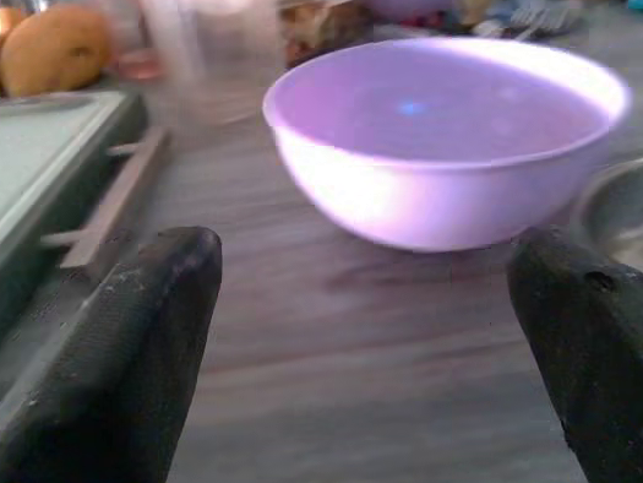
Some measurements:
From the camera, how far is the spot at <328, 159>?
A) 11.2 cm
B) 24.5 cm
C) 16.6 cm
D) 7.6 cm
C
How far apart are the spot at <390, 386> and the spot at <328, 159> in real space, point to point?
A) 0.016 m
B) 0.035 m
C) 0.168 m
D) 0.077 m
D
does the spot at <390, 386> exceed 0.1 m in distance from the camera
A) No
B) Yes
B
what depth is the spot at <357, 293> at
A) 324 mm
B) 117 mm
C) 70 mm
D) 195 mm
D
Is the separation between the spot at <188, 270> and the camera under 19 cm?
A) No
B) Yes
B
